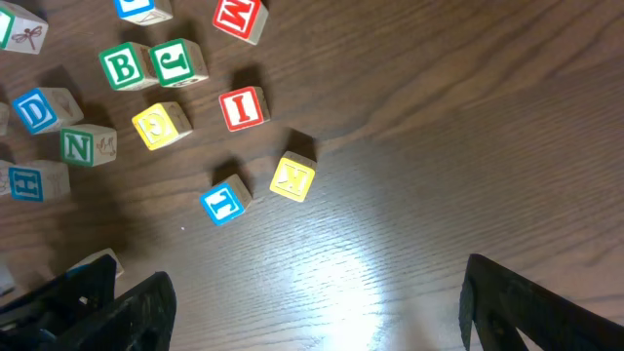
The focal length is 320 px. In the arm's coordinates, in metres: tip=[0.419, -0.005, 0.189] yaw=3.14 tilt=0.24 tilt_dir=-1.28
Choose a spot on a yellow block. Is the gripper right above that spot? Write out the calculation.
Yellow block: pixel (295, 172)
Spot straight below the gripper: (325, 169)
Error right in the image ≈ -0.024 m
Error up in the image ≈ 0.003 m
Image right, in the arm's axes = (cos(yaw), sin(yaw)) = (cos(3.14), sin(3.14)) = (-1.000, 0.002)
Image up, in the arm's axes = (-sin(yaw), cos(yaw)) = (-0.002, -1.000)
Move = error right · image right + error up · image up = -0.024 · (-1.000, 0.002) + 0.003 · (-0.002, -1.000) = (0.024, -0.003) m
Goal = tip + move = (0.419, -0.005) + (0.024, -0.003) = (0.443, -0.008) m
Distance to move = √(0.024² + (-0.003)²) = 0.024 m
Lined up (within 0.02 m)? 0.024 ≥ 0.02, so no
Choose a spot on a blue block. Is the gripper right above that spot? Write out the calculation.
Blue block: pixel (35, 112)
Spot straight below the gripper: (325, 169)
Error right in the image ≈ -0.243 m
Error up in the image ≈ 0.051 m
Image right, in the arm's axes = (cos(yaw), sin(yaw)) = (cos(3.14), sin(3.14)) = (-1.000, 0.002)
Image up, in the arm's axes = (-sin(yaw), cos(yaw)) = (-0.002, -1.000)
Move = error right · image right + error up · image up = -0.243 · (-1.000, 0.002) + 0.051 · (-0.002, -1.000) = (0.243, -0.051) m
Goal = tip + move = (0.419, -0.005) + (0.243, -0.051) = (0.662, -0.056) m
Distance to move = √(0.243² + (-0.051)²) = 0.248 m
Lined up (within 0.02 m)? 0.248 ≥ 0.02, so no
